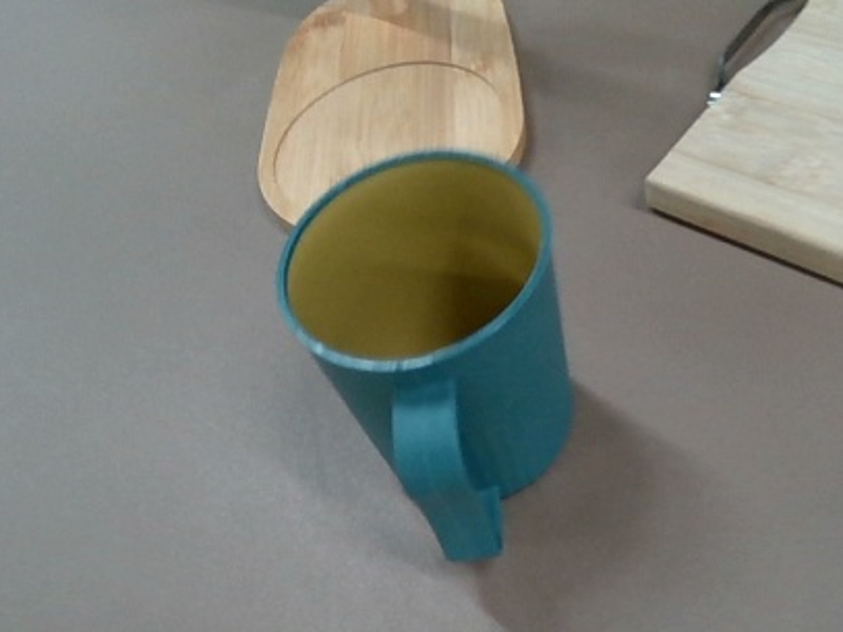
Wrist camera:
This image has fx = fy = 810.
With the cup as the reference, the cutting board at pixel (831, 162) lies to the right in the picture.
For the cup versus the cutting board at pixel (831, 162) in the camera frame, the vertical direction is down.
